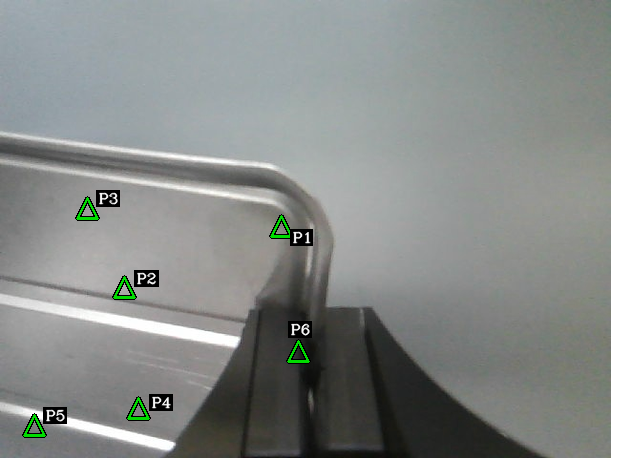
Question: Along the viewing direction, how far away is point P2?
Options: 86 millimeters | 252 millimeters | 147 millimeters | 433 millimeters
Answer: 147 millimeters

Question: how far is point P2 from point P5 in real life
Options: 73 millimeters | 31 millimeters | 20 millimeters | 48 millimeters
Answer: 73 millimeters

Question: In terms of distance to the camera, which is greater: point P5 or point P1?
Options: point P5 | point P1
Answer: point P5

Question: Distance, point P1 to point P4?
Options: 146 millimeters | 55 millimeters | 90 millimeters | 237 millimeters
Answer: 90 millimeters

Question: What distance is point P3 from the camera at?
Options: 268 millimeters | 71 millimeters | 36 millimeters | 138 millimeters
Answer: 138 millimeters

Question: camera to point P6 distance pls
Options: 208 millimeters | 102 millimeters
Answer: 102 millimeters

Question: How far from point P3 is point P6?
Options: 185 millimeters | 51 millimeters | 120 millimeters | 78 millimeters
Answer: 78 millimeters

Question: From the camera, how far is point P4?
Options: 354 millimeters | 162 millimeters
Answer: 162 millimeters

